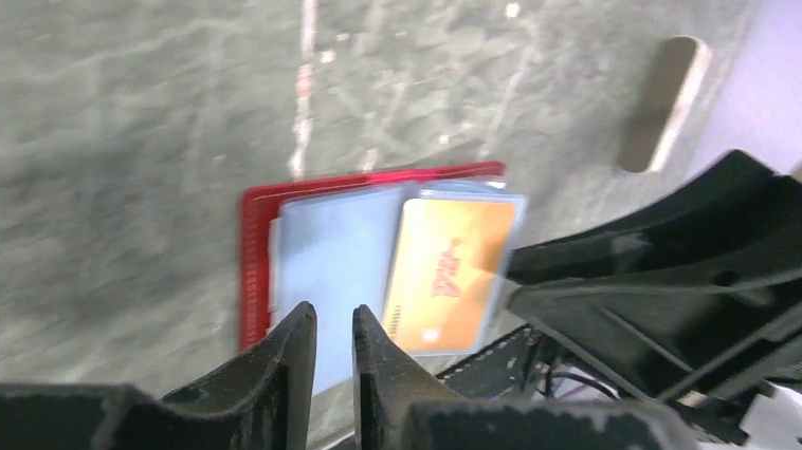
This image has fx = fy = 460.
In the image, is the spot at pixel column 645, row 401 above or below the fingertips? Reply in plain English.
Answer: The spot at pixel column 645, row 401 appears below the fingertips in the image.
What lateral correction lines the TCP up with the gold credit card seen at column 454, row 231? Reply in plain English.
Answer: Relative to the jaws, the side-to-side position of the gold credit card seen at column 454, row 231 is 53 millimeters right.
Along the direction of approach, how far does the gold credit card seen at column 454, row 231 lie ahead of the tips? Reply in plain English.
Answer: Along the gripper's pointing direction, the gold credit card seen at column 454, row 231 lies ahead of the fingertips by 64 millimeters.
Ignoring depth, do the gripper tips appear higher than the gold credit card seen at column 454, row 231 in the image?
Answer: No.
